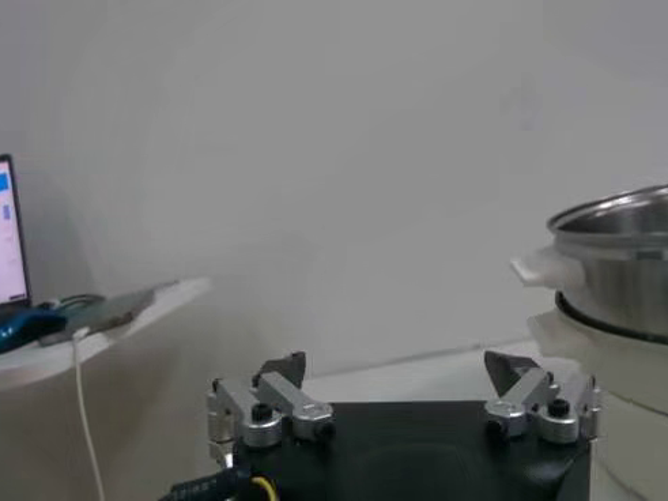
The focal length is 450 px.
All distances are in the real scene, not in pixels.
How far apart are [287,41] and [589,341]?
0.607 metres

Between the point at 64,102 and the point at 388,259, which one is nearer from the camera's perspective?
the point at 388,259

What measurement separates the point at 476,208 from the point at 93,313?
527 mm

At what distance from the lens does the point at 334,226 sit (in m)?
0.730

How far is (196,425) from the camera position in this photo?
840 mm

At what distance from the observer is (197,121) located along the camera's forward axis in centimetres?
75.4

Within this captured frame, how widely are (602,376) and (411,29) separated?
548 mm

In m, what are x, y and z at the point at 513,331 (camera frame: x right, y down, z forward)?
(0.287, 0.129, 0.693)

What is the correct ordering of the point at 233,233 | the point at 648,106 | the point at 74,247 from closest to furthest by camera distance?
the point at 648,106 < the point at 233,233 < the point at 74,247

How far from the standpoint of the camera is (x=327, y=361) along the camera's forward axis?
76.6 centimetres

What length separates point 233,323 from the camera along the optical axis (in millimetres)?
793

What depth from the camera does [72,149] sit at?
0.811m

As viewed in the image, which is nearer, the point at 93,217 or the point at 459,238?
the point at 459,238

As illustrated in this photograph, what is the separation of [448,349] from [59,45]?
82.2 centimetres

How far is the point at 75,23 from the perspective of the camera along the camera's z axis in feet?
2.553

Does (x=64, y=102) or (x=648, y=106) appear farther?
(x=64, y=102)

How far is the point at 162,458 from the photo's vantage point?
0.864 meters

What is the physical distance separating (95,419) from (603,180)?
3.226 ft

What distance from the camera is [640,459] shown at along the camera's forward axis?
0.308 metres

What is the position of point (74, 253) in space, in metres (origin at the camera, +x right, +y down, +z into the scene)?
(-0.465, 0.007, 0.840)

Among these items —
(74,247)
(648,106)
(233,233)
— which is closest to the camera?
(648,106)

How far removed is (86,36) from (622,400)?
0.905 m

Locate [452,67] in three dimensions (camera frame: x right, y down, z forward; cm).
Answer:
(17.6, -27.1, 65.5)
